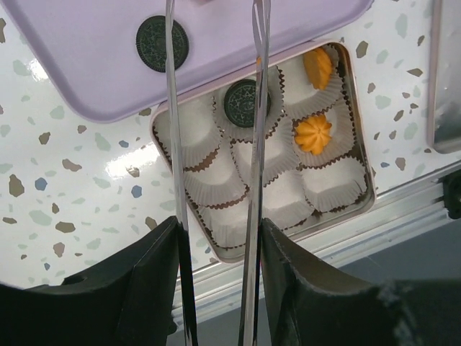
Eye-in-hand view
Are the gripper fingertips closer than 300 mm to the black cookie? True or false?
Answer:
True.
